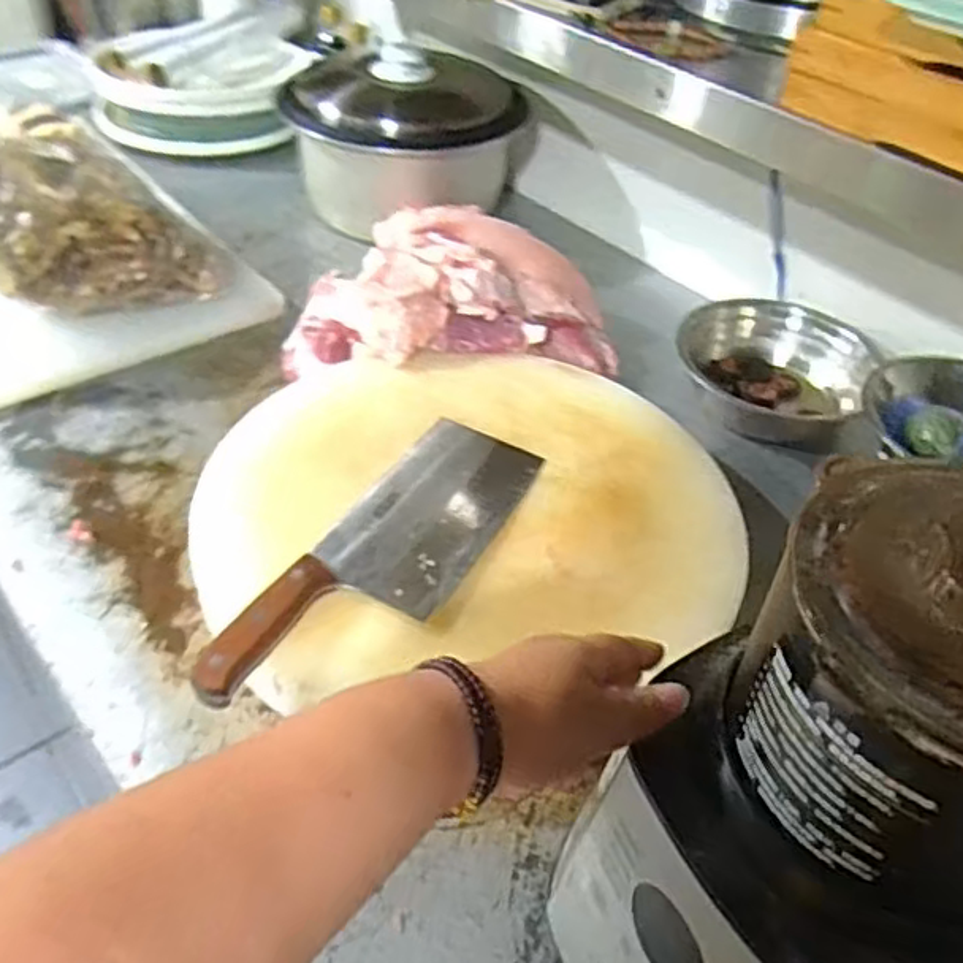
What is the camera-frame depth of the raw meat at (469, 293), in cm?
88.9
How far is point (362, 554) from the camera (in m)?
0.62
